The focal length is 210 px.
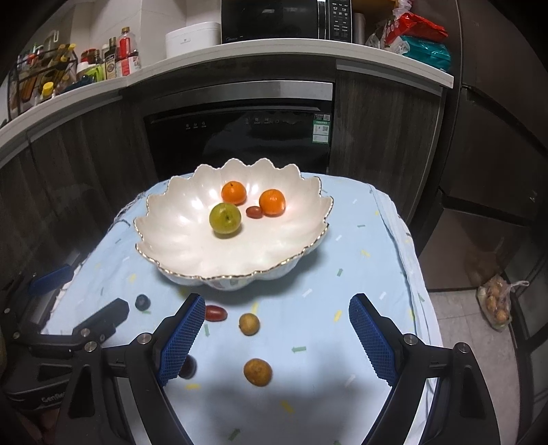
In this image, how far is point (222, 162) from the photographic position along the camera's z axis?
0.608m

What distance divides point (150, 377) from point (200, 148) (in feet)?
2.135

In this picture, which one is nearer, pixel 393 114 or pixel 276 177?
pixel 276 177

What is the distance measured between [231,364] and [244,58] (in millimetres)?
617

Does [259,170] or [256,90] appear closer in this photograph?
[259,170]

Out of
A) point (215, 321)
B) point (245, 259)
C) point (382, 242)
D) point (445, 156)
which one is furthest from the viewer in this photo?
point (445, 156)

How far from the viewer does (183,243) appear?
301 millimetres

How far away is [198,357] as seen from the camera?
0.183 meters

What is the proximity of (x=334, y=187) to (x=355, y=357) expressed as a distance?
338mm

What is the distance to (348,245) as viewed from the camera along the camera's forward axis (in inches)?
11.84

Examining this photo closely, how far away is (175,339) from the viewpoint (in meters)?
0.074

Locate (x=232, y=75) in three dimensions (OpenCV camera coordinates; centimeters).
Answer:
(-11.8, -42.1, 42.1)

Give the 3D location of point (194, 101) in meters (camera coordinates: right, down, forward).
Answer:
(-0.237, -0.386, 0.472)

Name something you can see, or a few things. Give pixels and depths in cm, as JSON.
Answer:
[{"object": "scalloped white bowl", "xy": [164, 236], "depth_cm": 29.0}, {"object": "red grape tomato", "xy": [216, 312], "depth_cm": 21.5}, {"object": "green fruit", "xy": [225, 218], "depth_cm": 29.3}]

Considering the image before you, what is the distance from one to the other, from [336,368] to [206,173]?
0.376 m

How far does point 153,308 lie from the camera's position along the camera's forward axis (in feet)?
0.733

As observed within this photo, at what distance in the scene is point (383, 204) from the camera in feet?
1.204

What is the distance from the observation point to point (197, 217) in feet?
1.156
